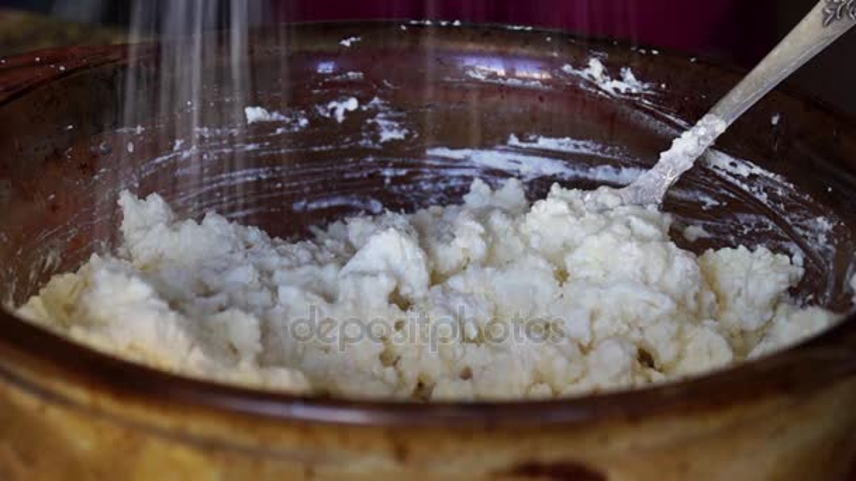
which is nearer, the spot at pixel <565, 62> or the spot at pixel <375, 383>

The spot at pixel <375, 383>

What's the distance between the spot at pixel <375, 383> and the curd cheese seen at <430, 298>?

Approx. 0.038 m

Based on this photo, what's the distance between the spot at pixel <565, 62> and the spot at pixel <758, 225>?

Approx. 0.069 m

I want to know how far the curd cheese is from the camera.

Approx. 0.366 m

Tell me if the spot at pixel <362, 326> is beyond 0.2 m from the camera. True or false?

True

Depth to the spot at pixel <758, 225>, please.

Approx. 0.398 m

